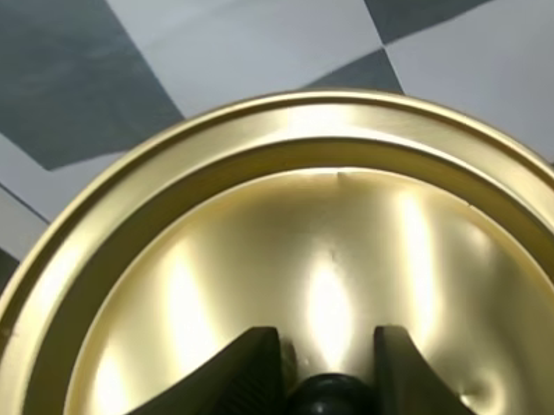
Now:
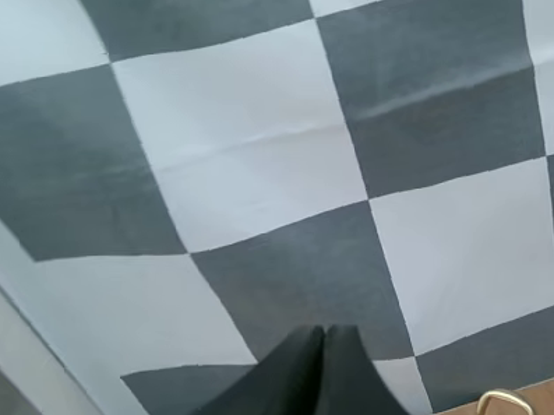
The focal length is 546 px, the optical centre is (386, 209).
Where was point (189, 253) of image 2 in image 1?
hidden
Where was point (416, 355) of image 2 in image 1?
hidden
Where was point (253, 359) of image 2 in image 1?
hidden
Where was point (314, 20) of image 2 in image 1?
out of view
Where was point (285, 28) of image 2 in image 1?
out of view
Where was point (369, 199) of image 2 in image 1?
[384, 46]
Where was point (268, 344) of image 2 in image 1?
hidden
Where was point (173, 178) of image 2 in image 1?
[163, 53]
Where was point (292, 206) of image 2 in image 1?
[299, 66]
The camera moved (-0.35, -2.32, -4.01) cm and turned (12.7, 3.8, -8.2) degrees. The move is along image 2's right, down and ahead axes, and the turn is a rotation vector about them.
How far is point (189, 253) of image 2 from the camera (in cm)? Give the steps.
Match in image 1: hidden, so can't triangulate
Depth ≈ 46.1 cm
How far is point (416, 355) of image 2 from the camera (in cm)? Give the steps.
Match in image 1: hidden, so can't triangulate
Depth ≈ 52.1 cm
